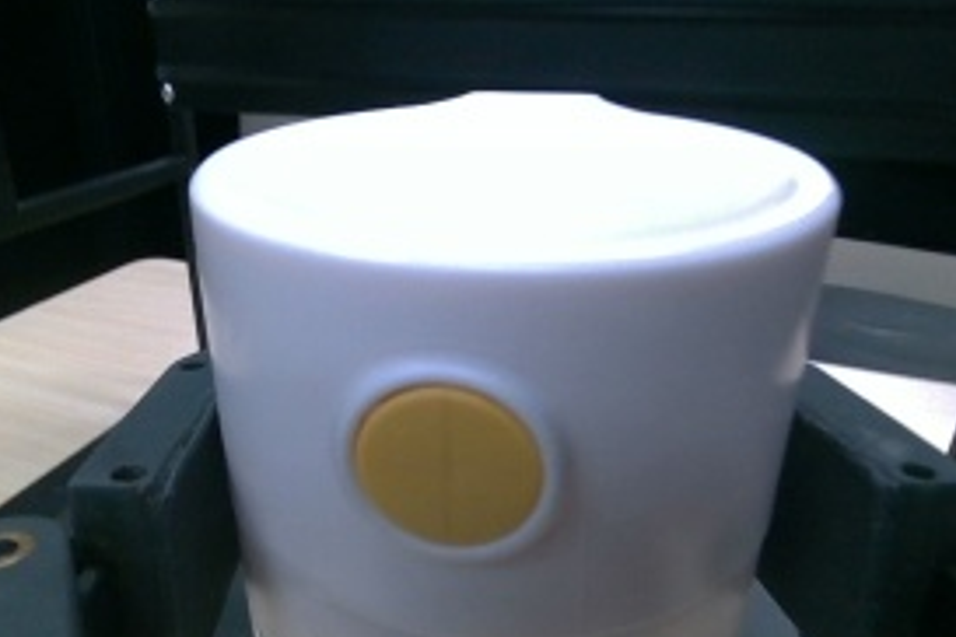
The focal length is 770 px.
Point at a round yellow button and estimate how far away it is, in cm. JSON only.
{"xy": [453, 463], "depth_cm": 5.9}
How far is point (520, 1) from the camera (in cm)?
28.3
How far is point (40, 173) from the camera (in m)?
1.582
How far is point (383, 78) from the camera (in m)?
0.315
